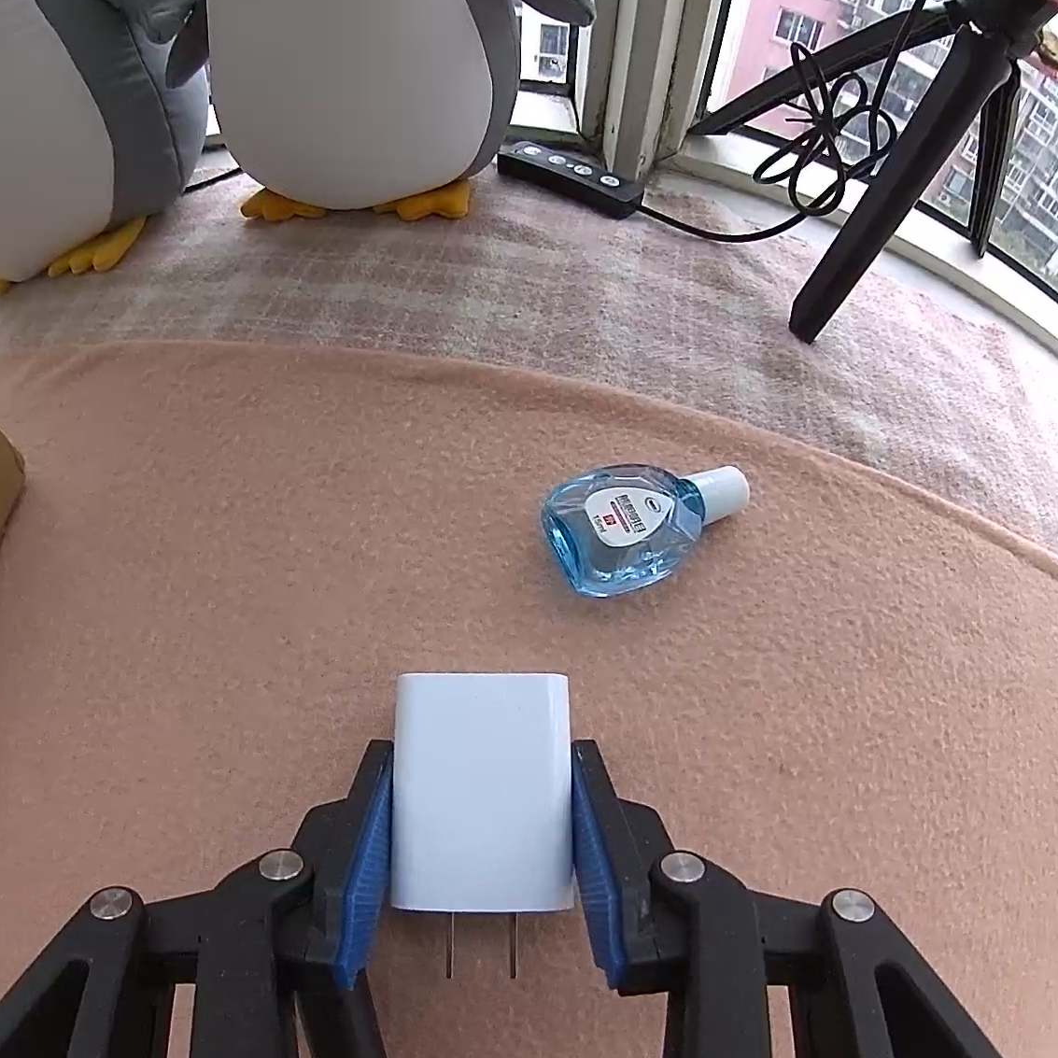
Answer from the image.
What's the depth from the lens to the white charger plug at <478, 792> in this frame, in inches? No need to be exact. 4 in
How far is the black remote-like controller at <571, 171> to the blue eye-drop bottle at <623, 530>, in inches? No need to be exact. 7 in
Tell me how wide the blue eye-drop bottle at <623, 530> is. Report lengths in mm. 28 mm
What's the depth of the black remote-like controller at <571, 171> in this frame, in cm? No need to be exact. 20 cm
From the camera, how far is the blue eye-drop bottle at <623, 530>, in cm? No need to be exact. 13 cm
